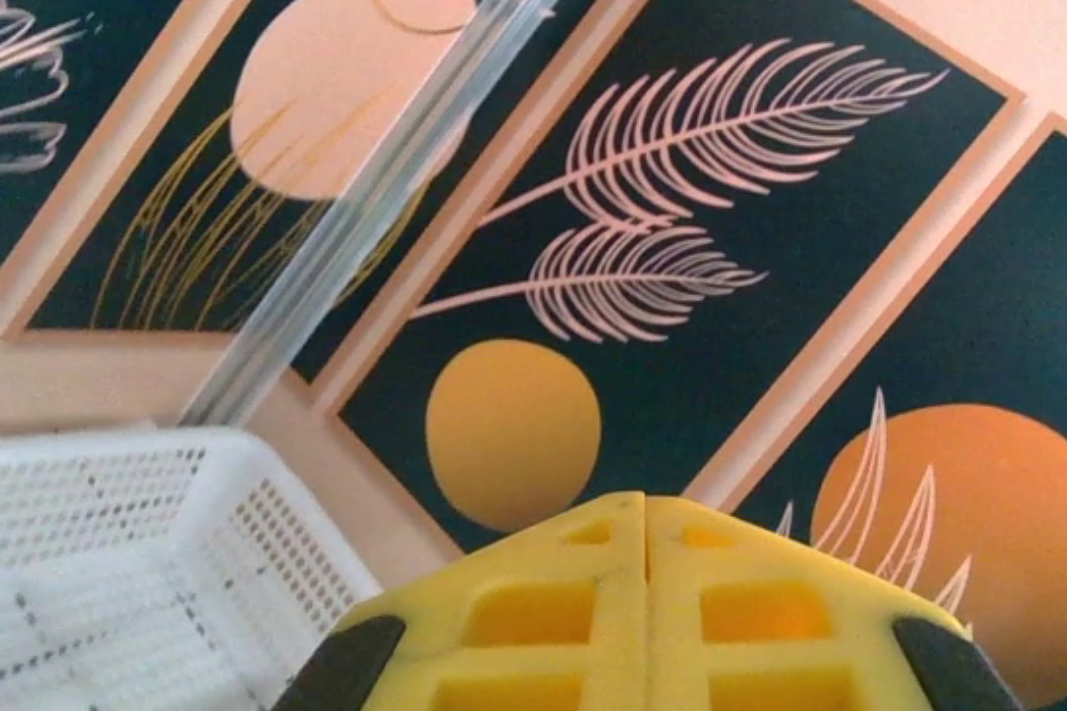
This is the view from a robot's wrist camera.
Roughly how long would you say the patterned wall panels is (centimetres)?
61 centimetres
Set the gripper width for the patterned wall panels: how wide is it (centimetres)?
30 centimetres
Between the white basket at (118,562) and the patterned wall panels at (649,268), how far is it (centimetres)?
48 centimetres
